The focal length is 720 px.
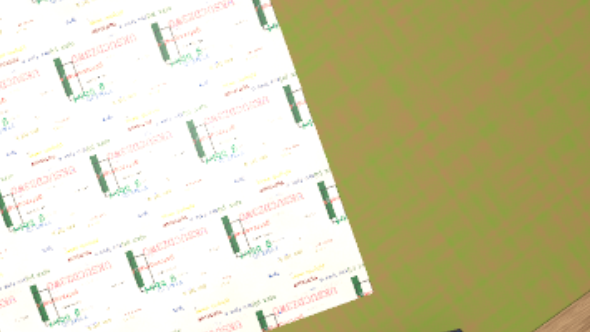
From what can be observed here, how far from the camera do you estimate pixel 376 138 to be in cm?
41.7

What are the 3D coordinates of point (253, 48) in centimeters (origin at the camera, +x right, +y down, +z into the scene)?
(-2.3, -6.6, 40.3)

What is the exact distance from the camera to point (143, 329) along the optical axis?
16.14 inches

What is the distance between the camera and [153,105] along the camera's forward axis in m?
0.40

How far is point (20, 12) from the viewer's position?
0.39 metres

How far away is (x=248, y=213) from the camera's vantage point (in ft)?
1.35

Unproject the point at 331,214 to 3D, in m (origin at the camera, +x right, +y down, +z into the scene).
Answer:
(0.021, 0.028, 0.417)

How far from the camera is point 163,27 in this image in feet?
1.30

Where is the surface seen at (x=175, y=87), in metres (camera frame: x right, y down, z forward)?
(-0.067, -0.045, 0.400)

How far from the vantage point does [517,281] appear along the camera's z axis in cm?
43.4

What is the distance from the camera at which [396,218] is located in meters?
0.42

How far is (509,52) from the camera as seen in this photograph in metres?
0.42

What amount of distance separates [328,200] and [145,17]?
147 millimetres
